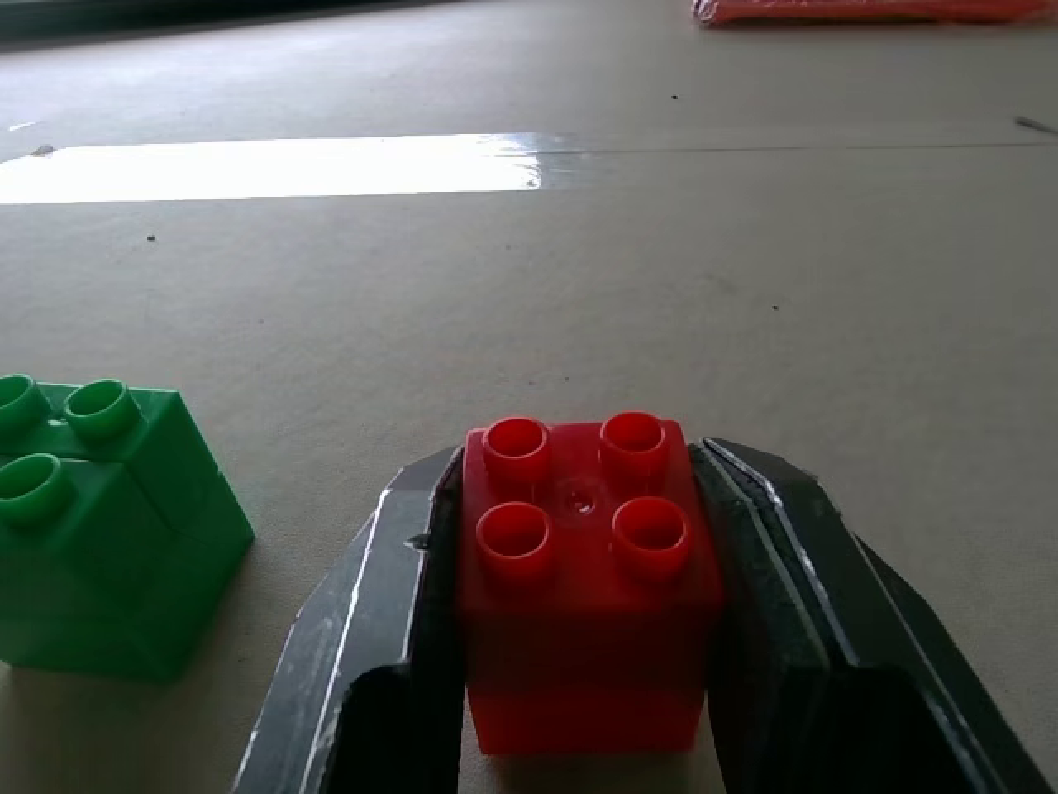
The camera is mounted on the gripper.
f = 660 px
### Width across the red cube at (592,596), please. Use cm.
roughly 2.8 cm

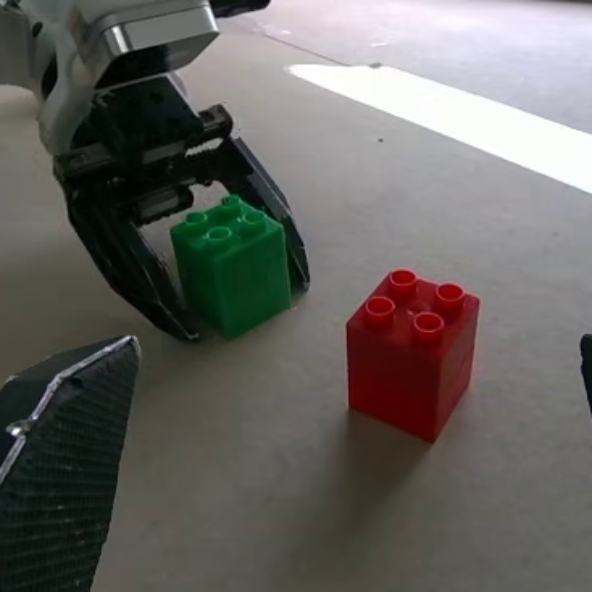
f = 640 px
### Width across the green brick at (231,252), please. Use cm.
roughly 4.1 cm

